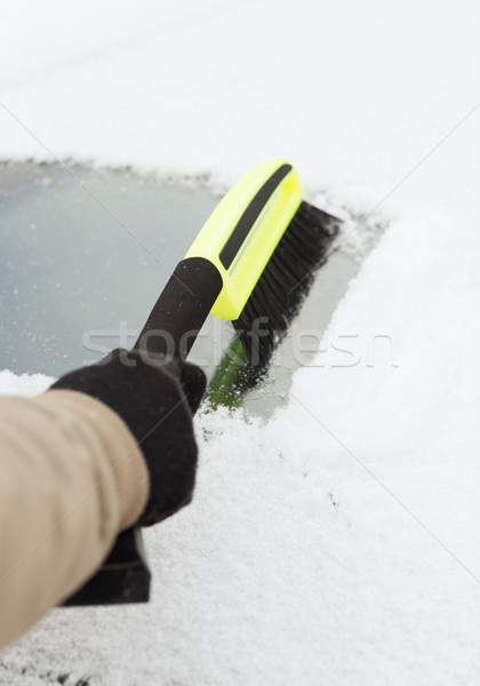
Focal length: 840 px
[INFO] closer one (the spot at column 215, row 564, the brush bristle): the spot at column 215, row 564
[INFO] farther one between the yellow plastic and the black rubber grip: the yellow plastic
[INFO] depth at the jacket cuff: 50.0 cm
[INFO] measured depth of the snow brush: 78.9 cm
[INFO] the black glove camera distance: 55.1 cm
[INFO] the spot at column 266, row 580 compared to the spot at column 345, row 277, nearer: the spot at column 266, row 580
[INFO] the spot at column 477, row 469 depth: 70.3 cm
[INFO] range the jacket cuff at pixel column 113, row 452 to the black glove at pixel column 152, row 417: 5.6 cm
